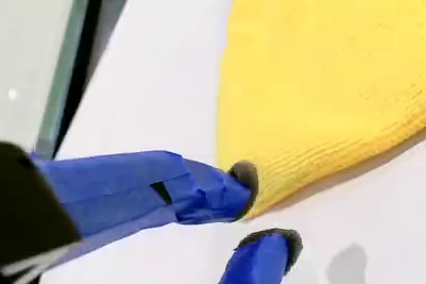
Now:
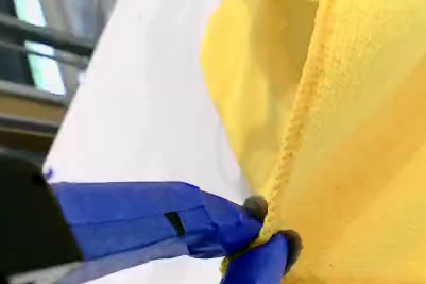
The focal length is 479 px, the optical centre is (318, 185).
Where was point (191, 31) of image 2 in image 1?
out of view
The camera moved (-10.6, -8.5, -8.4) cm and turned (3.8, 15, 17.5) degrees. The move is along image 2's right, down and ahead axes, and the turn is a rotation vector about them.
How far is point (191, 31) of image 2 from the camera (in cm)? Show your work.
Same point in image 1: out of view, so can't triangulate
Depth by eye ~ 42.0 cm
